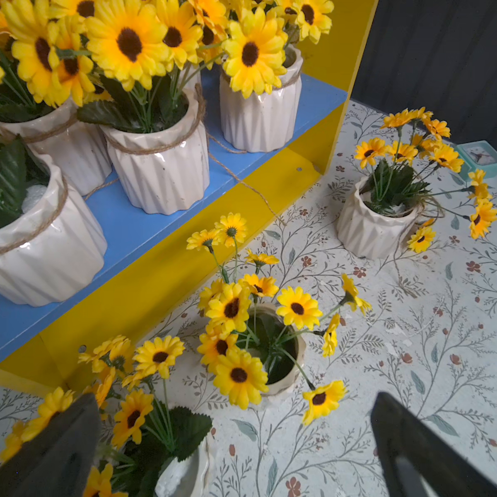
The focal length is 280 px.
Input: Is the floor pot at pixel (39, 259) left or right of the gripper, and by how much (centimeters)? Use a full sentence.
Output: In the left-right direction, the floor pot at pixel (39, 259) is displaced from the claw by 13.2 centimeters left.
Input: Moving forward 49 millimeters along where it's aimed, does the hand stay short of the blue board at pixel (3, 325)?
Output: Yes.
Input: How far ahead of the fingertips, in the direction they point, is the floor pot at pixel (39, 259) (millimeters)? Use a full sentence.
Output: The along-axis distance from the fingertips to the floor pot at pixel (39, 259) works out to 103 millimeters.
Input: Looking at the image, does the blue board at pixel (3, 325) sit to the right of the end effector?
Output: No.
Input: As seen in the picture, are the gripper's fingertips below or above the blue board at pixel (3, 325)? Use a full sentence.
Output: In the picture, the gripper's fingertips are below the blue board at pixel (3, 325).
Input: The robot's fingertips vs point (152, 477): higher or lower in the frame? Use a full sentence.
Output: In the frame, the robot's fingertips appear higher than point (152, 477).
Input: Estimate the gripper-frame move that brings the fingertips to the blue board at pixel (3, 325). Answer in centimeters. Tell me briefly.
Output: You'd move 18.1 centimeters left, 6.1 centimeters down and 10.7 centimeters forward.
